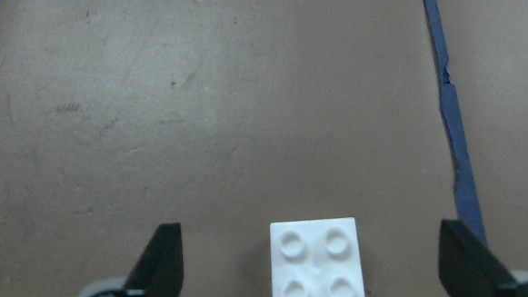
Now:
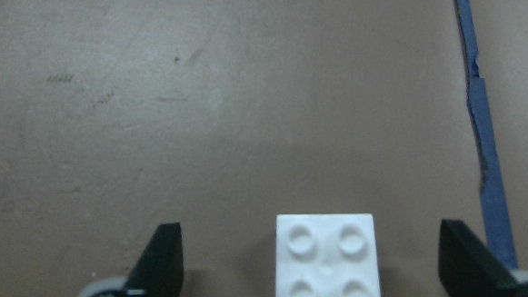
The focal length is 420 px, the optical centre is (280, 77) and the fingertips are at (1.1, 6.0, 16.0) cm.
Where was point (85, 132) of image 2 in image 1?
[94, 156]
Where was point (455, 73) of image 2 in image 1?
[428, 80]
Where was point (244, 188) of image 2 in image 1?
[240, 199]
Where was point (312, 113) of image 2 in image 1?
[299, 126]
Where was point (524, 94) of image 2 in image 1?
[492, 97]
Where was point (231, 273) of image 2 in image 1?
[231, 276]
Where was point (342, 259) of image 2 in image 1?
[329, 260]
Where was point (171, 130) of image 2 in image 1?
[172, 150]
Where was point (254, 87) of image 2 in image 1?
[245, 105]
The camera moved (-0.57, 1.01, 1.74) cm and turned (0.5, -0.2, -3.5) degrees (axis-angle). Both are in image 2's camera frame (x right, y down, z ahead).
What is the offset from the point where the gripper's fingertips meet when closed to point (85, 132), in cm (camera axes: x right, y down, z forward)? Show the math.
Match in image 1: (94, 156)
Lens distortion: small, but the shift is too small to rely on once the turn is undone
Depth by eye ≈ 17.4 cm
Right of the camera = (x - centre x) * depth / focal length = (85 - 280) * 17.4 / 420 = -8.1 cm
Down from the camera = (y - centre y) * depth / focal length = (132 - 77) * 17.4 / 420 = 2.3 cm
Offset = (right, down, depth) - fingertips = (-8.1, 2.3, 17.4) - (1.1, 6.0, 16.0) = (-9.2, -3.7, 1.4) cm
Would the fingertips close on that exact spot? no
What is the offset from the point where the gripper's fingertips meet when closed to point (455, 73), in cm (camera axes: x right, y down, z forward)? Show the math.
Match in image 1: (428, 80)
Lens distortion: small
Without the rotation = (428, 80) rotated by (-0.5, 0.2, 3.5) degrees = (429, 93)
Parallax in x = 429 - 455 = -26 px
Pixels from centre = 429 - 280 = 149 px
Depth = (focal length * move right - pixels from centre * move ahead) / parallax = (420 * (-0.57) - 149 * 1.74) / (-26) = (-239.4 - 259.26) / (-26) = -498.66 / (-26) = 19.2 cm
Right of the camera = (x - centre x) * depth / focal length = (455 - 280) * 19.2 / 420 = 8.0 cm
Down from the camera = (y - centre y) * depth / focal length = (73 - 77) * 19.2 / 420 = -0.2 cm
Offset = (right, down, depth) - fingertips = (8.0, -0.2, 19.2) - (1.1, 6.0, 16.0) = (6.9, -6.2, 3.2) cm
Would the fingertips close on that exact spot? no
